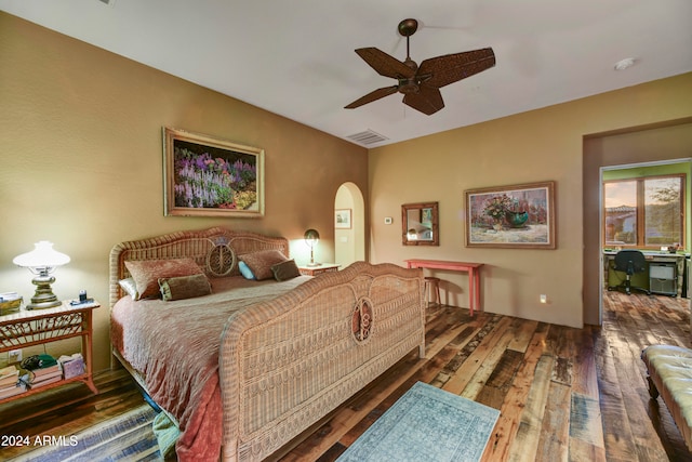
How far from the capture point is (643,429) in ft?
6.02

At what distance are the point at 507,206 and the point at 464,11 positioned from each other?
9.57 feet

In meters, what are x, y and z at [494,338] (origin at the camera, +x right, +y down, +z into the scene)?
(1.83, 1.31, 3.40)

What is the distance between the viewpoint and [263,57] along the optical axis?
2.76 meters

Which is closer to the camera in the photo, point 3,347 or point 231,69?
point 3,347

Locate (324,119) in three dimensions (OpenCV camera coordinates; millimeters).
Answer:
(-329, -1736, 4320)

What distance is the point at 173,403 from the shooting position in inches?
57.2

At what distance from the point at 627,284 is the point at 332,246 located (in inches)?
235

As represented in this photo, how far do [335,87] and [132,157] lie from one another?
2328mm

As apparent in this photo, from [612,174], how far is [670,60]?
13.3ft

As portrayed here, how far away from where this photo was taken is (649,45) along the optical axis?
2.62m

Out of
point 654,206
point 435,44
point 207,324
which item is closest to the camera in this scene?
point 207,324

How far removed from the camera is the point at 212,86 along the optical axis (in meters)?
3.32

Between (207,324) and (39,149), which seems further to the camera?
(39,149)

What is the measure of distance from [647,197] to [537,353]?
17.5 ft

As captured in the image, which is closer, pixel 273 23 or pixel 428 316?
pixel 273 23

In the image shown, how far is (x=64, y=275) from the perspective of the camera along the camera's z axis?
2473mm

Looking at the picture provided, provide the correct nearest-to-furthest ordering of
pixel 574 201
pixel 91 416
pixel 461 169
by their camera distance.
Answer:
pixel 91 416 < pixel 574 201 < pixel 461 169

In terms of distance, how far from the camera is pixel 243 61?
9.25ft

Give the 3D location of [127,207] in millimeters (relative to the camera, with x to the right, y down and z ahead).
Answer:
(-2214, -241, 2803)

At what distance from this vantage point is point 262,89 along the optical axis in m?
3.39

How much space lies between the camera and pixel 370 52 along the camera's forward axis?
1937 millimetres

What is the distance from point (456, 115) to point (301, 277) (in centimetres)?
330
